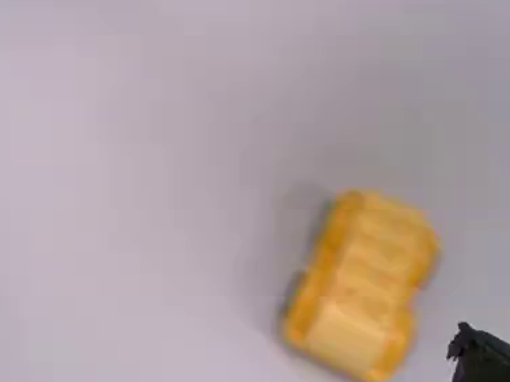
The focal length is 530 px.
[request] Lateral offset, tool tip to the paler yellow block? (in centimetres) Answer in JSON. Count right as positive.
[reply] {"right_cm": 7.3}
[request] The paler yellow block: how far in front of the fingers, along the direction the hand points? (in centimetres) Answer in JSON.
[reply] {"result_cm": 12.9}
